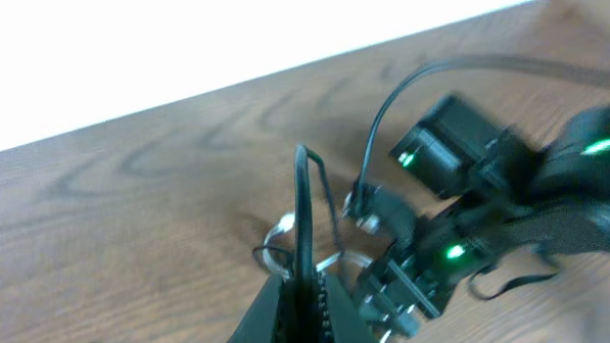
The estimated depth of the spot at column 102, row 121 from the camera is 49.6cm.
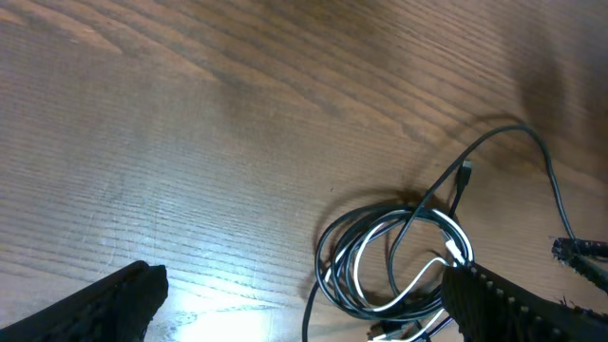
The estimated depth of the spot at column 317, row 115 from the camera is 26.9cm.
